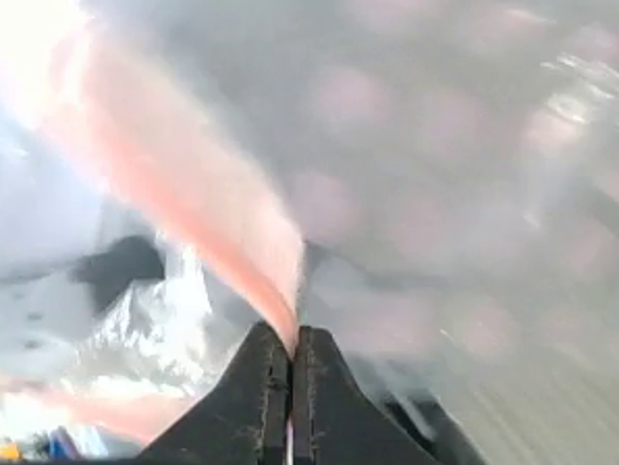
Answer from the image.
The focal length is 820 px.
pixel 341,418 range from camera - 10 cm
pixel 611,50 depth (from camera) - 36 cm
pixel 252,341 distance from lens - 13 cm
pixel 289,46 vs pixel 553,150 nearer - pixel 553,150
closer one (pixel 356,393, pixel 437,374) - pixel 356,393
range pixel 611,50 to pixel 252,341 - 29 cm
